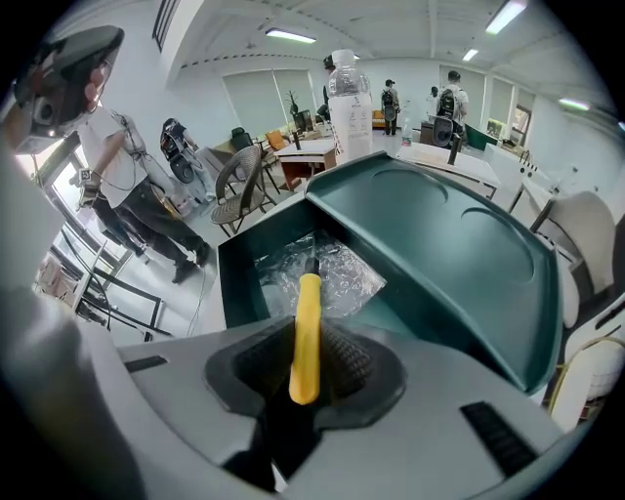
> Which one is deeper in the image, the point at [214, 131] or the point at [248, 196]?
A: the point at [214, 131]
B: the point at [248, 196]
A
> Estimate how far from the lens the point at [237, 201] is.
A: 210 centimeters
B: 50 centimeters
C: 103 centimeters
C
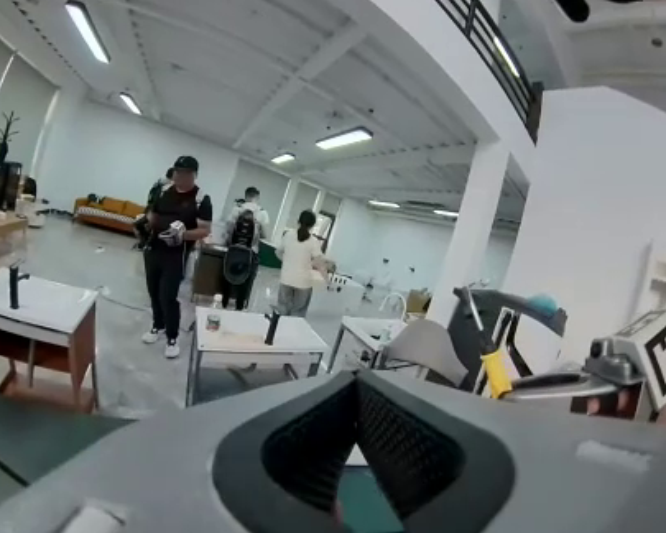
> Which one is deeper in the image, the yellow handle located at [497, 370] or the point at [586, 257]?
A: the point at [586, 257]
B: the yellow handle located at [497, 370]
A
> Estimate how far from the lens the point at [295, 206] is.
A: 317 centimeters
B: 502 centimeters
B
